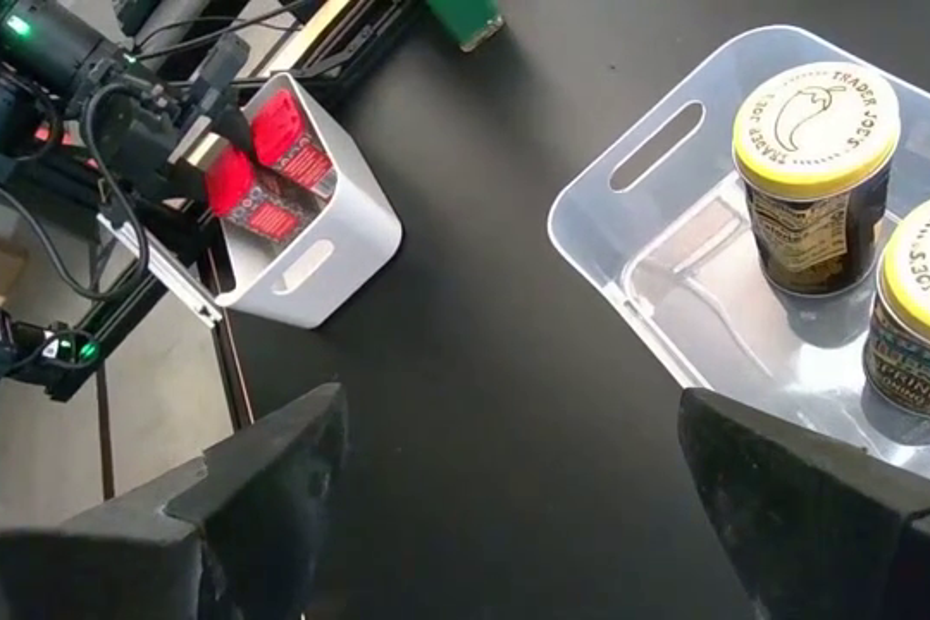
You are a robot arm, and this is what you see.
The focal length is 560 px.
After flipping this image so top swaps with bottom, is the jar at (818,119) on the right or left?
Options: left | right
right
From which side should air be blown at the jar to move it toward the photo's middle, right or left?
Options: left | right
right
